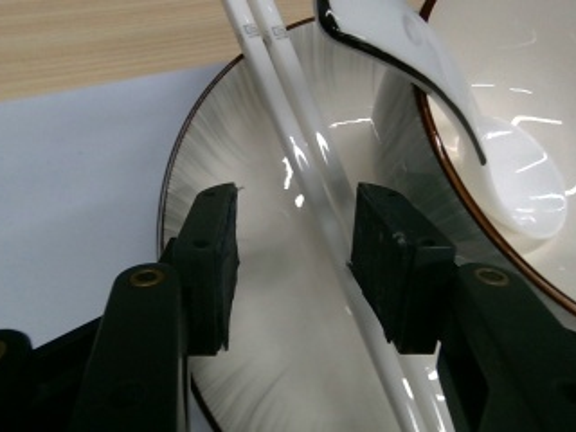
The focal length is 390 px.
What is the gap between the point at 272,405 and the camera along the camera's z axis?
11.4 centimetres

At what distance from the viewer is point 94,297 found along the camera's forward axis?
0.408ft

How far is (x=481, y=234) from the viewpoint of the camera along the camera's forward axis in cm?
7.6

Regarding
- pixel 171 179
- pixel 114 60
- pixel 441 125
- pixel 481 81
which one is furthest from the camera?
pixel 114 60

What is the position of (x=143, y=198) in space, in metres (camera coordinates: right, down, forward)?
(-0.052, -0.006, 0.138)

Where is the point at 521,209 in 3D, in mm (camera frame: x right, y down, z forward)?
(81, -2, 140)

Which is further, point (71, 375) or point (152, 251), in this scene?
point (152, 251)

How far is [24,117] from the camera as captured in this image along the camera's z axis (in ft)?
0.450

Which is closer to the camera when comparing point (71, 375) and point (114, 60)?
point (71, 375)

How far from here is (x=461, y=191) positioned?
0.080 m

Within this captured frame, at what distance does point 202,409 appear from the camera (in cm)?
9.0

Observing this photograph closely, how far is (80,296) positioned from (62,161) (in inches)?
1.93

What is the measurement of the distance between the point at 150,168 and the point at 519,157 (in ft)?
0.432

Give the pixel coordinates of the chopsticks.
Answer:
[312,180]

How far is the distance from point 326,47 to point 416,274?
10.5cm

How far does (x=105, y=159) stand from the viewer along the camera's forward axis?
0.139m

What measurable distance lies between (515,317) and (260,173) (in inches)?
3.71

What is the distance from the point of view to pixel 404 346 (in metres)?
0.080
